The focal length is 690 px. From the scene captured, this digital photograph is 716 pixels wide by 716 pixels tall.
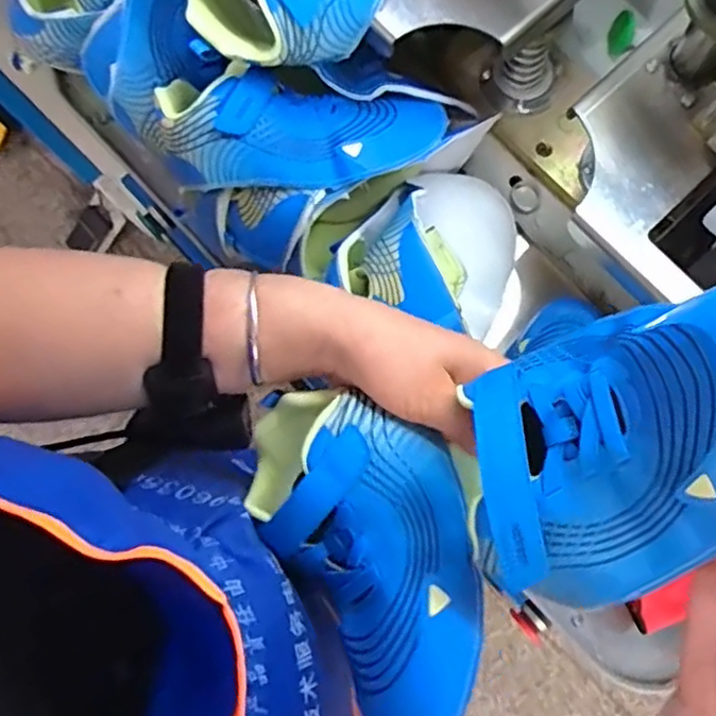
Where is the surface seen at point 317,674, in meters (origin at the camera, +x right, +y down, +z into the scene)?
(-0.022, 0.176, 0.387)

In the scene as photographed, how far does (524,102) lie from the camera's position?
2.011 feet

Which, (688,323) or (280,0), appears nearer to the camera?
(688,323)

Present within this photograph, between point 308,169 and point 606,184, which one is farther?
point 308,169

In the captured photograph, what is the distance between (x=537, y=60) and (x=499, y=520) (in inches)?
18.00

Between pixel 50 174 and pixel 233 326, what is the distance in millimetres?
1450

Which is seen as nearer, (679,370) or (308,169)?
(679,370)

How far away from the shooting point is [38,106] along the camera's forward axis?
99.5cm

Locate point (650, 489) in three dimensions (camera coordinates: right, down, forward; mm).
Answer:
(123, 55, 278)

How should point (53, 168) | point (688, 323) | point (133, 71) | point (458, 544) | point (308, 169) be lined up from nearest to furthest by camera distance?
1. point (688, 323)
2. point (458, 544)
3. point (308, 169)
4. point (133, 71)
5. point (53, 168)

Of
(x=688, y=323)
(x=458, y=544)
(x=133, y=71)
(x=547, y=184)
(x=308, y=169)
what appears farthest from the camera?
(x=547, y=184)

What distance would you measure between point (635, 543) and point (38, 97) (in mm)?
983

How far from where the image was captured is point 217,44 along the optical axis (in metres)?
0.470

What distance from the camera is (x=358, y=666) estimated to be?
1.181ft

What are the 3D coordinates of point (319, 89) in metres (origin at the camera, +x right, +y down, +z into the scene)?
(-0.029, -0.211, 0.548)

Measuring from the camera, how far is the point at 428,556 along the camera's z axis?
35.4 centimetres

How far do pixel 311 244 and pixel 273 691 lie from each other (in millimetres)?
375

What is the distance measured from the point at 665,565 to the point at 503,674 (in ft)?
3.786

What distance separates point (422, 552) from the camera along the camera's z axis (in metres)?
0.355

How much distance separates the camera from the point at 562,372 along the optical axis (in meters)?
0.322

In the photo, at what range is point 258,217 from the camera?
0.531 m

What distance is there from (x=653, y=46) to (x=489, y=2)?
0.118 metres

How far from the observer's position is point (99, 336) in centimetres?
37.2
